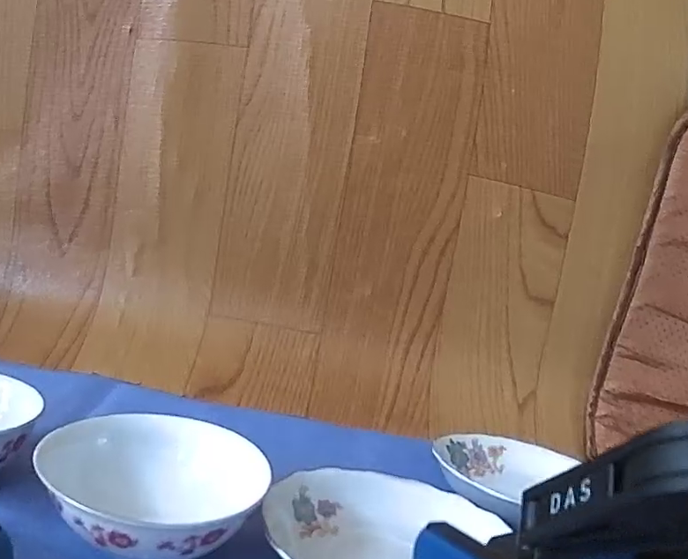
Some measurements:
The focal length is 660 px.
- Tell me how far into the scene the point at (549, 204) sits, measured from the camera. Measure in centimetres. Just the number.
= 49.3
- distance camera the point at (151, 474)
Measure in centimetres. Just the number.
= 26.6
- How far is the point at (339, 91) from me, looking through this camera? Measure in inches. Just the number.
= 19.0
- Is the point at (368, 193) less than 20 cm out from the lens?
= No
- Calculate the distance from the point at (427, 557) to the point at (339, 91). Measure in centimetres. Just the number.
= 40.5
